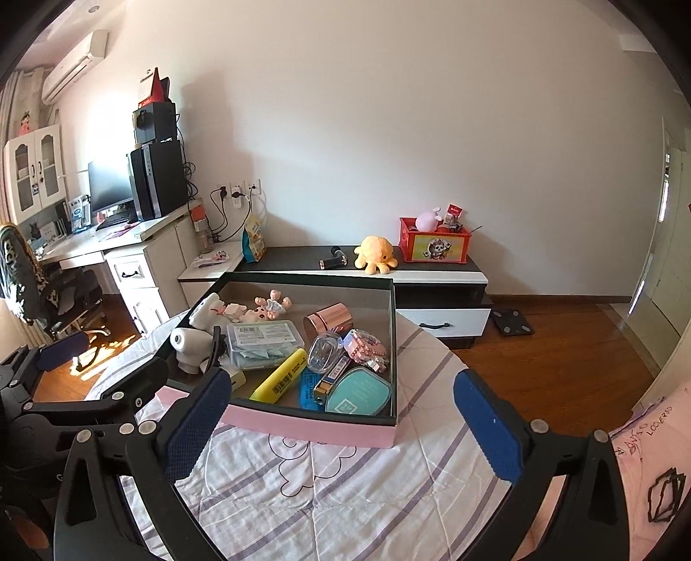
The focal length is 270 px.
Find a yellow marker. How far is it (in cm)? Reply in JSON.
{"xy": [272, 388], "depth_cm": 26.9}
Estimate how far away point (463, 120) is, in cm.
104.8
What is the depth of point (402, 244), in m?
1.341
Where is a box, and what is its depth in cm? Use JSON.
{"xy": [368, 298], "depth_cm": 41.4}
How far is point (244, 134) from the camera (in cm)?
112.3
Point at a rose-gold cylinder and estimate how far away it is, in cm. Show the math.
Pixel: (334, 318)
Opposite edges: (304, 327), (351, 316)
Span in the image = √((351 - 304)² + (327 - 316)²) = 48 px
Real span ≈ 6.3 cm
Depth = focal length · real span / span in the image = 270 · 6.3 / 48 = 35.4 cm
